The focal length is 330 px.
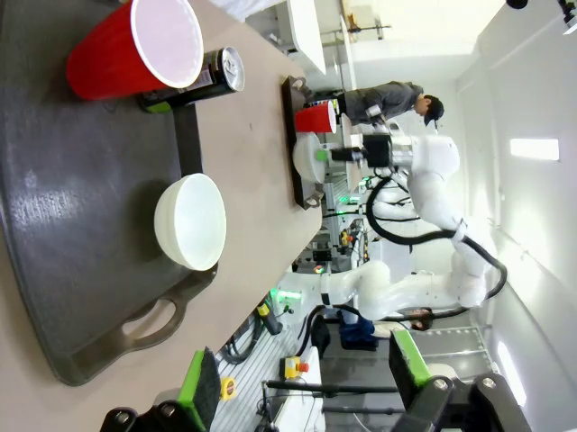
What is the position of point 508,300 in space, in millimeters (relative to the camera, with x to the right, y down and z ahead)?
(2781, 947, 3267)

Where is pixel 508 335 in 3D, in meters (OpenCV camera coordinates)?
(2.788, 1.376, 3.161)

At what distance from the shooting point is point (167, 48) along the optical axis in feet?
0.816

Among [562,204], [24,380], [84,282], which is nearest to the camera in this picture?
[24,380]

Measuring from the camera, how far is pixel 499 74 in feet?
9.774

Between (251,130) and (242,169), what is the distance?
9.7 cm

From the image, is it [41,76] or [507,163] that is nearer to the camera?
[41,76]

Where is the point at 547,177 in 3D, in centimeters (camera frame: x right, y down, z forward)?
(253.2, -43.2, 235.7)

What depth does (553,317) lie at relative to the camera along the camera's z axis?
225.8cm

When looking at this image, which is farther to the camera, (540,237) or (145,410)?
(540,237)

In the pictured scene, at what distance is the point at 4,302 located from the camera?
0.613ft

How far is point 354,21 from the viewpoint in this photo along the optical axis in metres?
3.621

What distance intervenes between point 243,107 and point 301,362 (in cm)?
97.2

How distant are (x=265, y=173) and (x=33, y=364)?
0.595 m

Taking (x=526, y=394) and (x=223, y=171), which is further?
(x=526, y=394)

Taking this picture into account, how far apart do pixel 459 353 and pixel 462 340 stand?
8.41 inches

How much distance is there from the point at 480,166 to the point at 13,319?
15.792 feet

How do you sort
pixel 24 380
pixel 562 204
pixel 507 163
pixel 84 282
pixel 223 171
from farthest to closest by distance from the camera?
pixel 507 163 > pixel 562 204 > pixel 223 171 > pixel 84 282 > pixel 24 380

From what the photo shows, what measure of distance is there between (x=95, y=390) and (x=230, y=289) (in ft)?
1.022

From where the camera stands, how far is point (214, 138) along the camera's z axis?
0.520 meters

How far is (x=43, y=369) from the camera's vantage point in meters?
0.214

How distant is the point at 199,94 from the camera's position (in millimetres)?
356

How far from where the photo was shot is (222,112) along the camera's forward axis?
54.6 cm
